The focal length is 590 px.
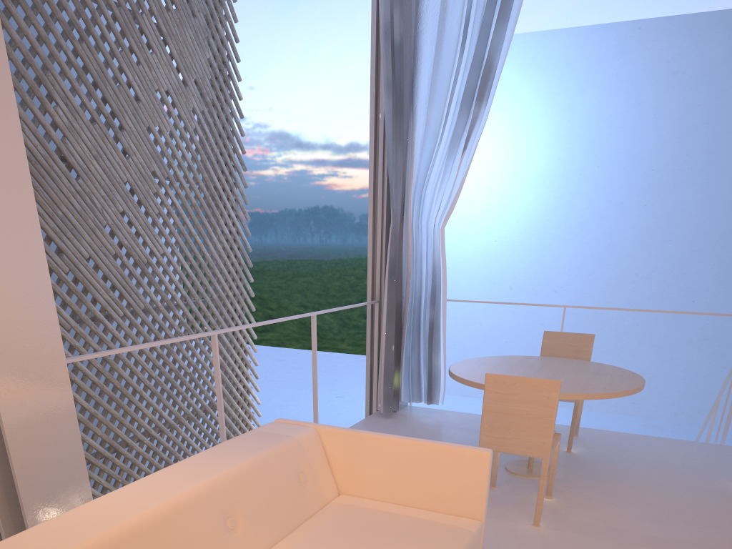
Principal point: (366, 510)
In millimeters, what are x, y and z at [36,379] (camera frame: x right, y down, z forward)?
(-589, -234, 1050)

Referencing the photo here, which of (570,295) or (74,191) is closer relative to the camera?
(74,191)

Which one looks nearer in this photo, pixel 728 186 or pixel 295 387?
pixel 728 186

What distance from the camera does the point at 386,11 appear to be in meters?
1.94

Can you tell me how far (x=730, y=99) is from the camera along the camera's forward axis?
6486mm

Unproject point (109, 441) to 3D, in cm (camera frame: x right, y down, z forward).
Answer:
(-152, -41, 347)

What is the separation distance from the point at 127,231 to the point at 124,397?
94 centimetres

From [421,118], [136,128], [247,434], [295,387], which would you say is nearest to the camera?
[247,434]

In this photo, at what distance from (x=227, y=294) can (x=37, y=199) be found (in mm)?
1774

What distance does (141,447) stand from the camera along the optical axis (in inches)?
152

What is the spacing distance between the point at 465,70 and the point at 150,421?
2.71 m

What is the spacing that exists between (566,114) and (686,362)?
11.1 ft

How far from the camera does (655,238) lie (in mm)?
7237

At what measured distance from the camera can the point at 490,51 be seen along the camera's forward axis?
2.06m

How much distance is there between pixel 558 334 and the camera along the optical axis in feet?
7.58

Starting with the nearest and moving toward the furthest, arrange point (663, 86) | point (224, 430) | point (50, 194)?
1. point (224, 430)
2. point (50, 194)
3. point (663, 86)

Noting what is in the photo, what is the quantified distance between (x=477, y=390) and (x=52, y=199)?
268 inches

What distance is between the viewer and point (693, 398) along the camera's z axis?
771 cm

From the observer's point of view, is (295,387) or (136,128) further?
(295,387)

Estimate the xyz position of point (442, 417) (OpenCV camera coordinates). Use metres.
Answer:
(0.35, -0.43, 2.67)

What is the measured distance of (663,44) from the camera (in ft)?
21.5

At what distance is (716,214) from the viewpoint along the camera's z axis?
6.90m

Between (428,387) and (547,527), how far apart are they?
1.15 m
